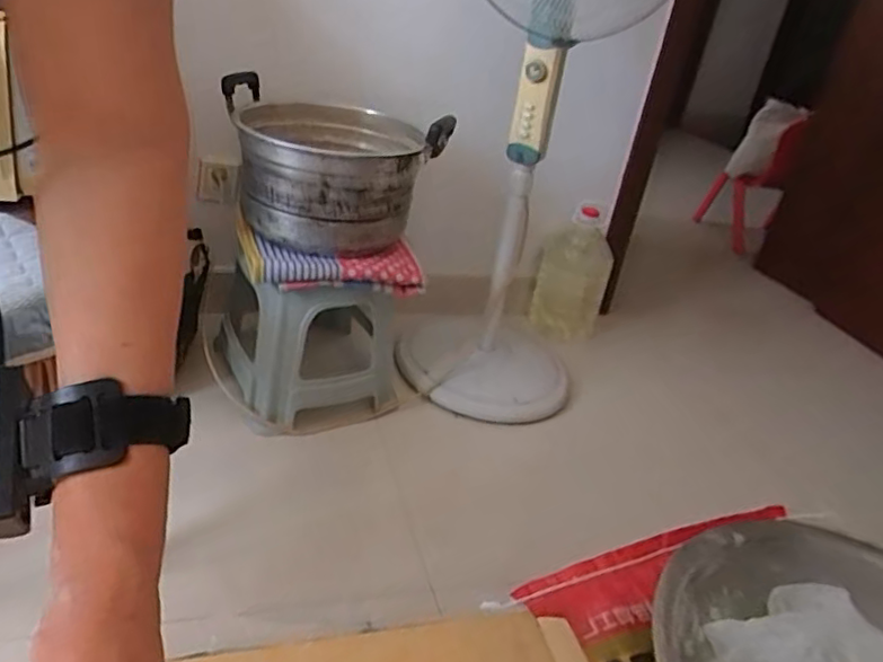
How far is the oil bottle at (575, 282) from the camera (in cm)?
171.5
